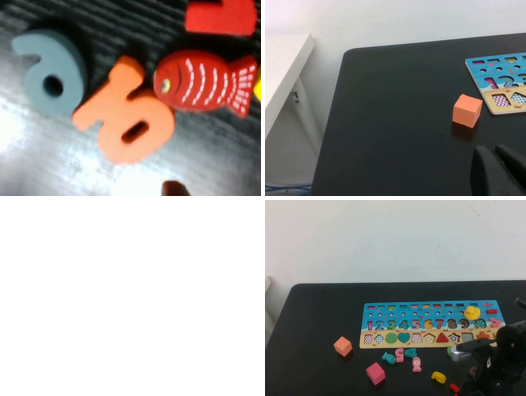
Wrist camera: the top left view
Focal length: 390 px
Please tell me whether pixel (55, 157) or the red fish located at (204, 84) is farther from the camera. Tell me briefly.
That would be pixel (55, 157).
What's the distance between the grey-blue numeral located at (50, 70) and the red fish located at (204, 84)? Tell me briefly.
Estimated: 6.5 cm.
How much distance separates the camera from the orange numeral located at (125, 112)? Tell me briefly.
Close to 17.3 cm.
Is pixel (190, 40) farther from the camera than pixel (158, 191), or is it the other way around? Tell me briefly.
Looks like pixel (158, 191).
